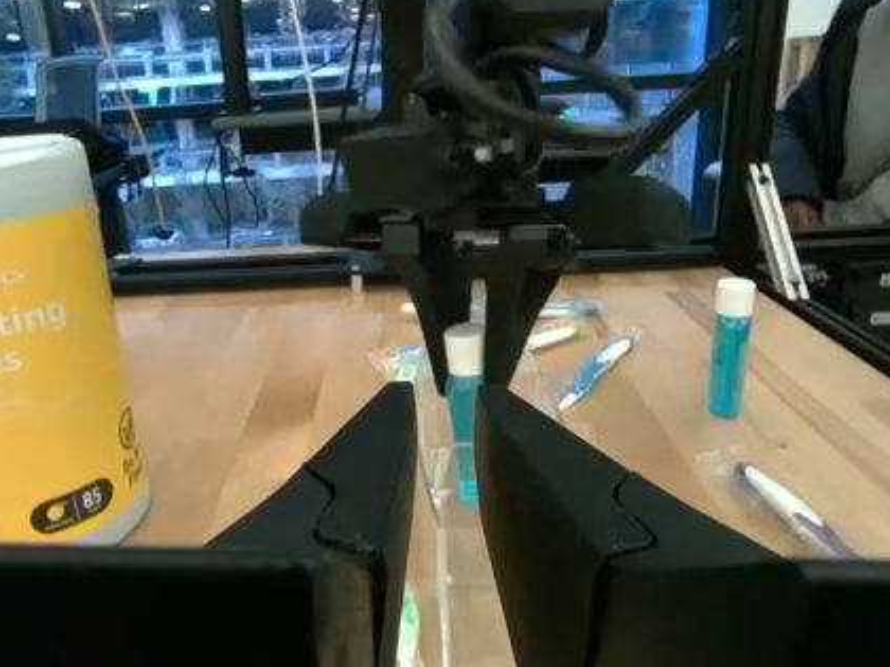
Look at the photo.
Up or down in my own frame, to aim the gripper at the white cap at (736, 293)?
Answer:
Down.
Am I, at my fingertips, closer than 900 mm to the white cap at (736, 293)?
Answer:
Yes.
